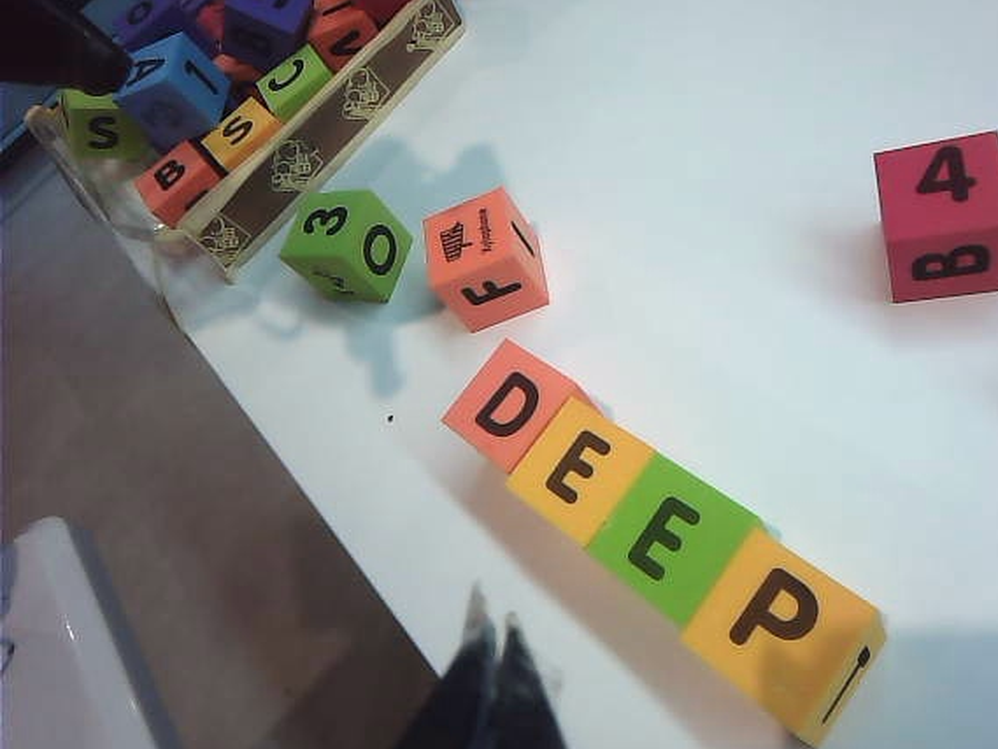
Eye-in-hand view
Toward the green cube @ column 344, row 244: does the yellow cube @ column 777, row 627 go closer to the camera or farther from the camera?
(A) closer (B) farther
(B) farther
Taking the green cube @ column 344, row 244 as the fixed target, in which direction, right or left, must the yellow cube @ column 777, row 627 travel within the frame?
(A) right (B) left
(B) left
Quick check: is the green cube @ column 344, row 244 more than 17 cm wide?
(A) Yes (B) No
(B) No
